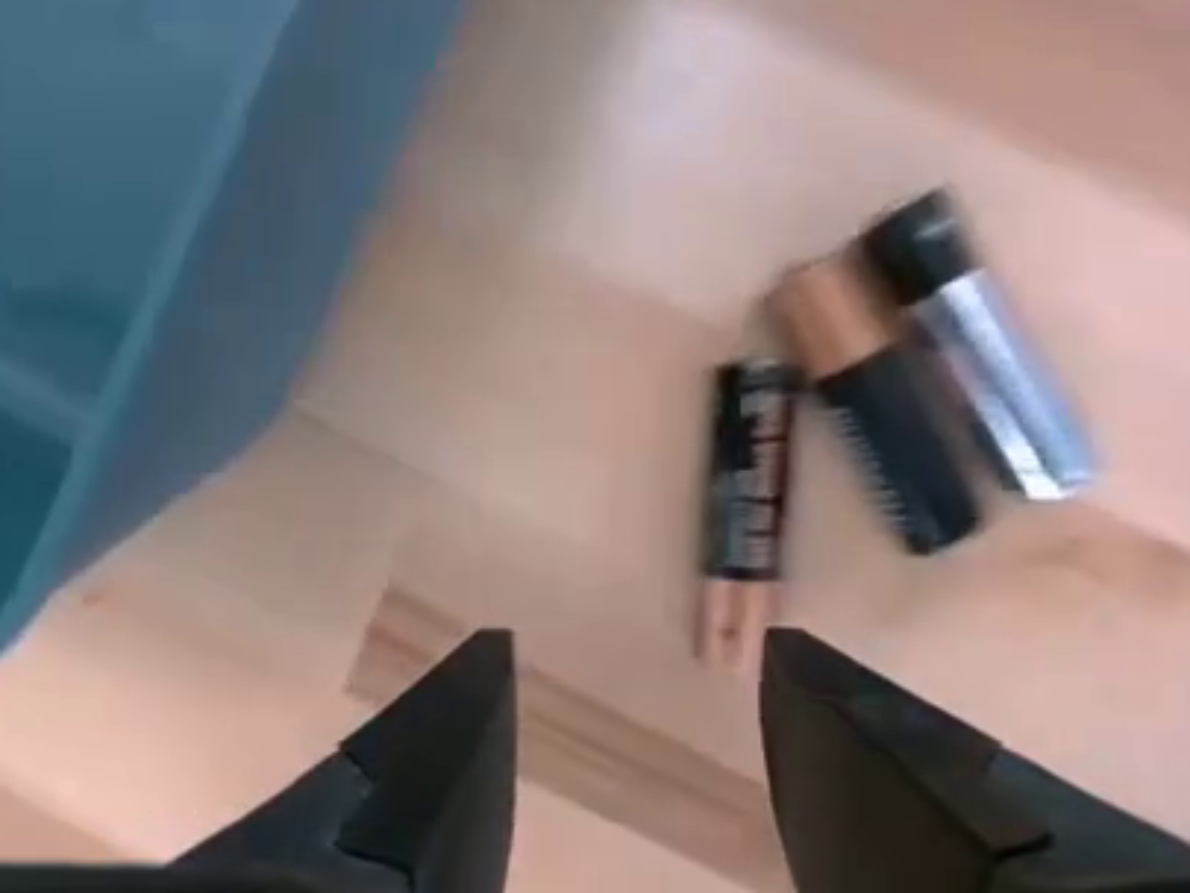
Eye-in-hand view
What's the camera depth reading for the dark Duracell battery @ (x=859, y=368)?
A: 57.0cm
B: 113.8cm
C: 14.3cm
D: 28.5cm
C
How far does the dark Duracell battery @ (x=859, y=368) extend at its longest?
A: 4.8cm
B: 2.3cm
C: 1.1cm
A
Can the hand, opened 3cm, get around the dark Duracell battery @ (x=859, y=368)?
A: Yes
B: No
A
